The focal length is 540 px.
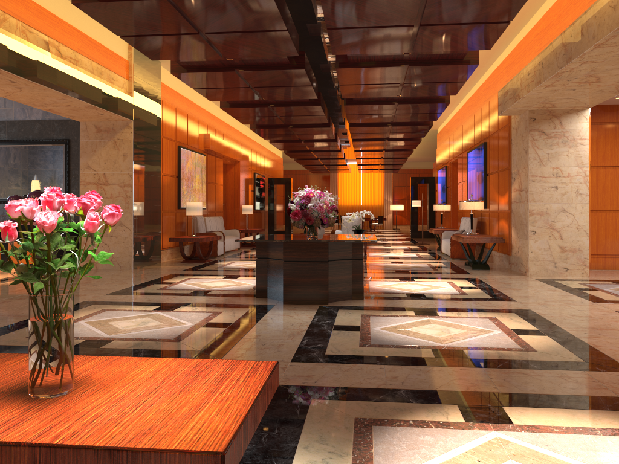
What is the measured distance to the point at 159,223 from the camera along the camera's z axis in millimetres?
11054

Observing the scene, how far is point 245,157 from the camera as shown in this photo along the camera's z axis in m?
18.4

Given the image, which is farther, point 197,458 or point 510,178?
point 510,178

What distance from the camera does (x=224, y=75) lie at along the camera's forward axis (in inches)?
344

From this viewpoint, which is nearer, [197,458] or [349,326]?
[197,458]

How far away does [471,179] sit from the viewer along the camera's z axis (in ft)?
43.1

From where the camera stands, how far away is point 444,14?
603 cm

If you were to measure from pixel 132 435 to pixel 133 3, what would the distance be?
5.42 meters

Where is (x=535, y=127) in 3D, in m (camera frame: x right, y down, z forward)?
(3.70, -1.37, 8.77)

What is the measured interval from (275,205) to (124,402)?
21.2m

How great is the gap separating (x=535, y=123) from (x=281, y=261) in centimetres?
513

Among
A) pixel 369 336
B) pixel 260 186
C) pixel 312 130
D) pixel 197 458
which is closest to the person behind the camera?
pixel 197 458

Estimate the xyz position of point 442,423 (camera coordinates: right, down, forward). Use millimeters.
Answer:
(666, 1063, 2677)

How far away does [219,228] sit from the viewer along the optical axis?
567 inches

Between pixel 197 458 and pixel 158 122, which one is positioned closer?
pixel 197 458

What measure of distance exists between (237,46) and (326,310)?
3.75m

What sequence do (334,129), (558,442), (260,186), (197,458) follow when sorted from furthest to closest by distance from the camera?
1. (260,186)
2. (334,129)
3. (558,442)
4. (197,458)

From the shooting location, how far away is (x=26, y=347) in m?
4.17

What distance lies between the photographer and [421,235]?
858 inches

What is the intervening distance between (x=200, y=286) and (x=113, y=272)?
2590 mm

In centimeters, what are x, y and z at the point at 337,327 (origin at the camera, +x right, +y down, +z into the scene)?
(26, 107, 492)

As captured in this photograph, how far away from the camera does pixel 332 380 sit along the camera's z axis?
335 cm

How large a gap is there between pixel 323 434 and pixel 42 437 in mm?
1570
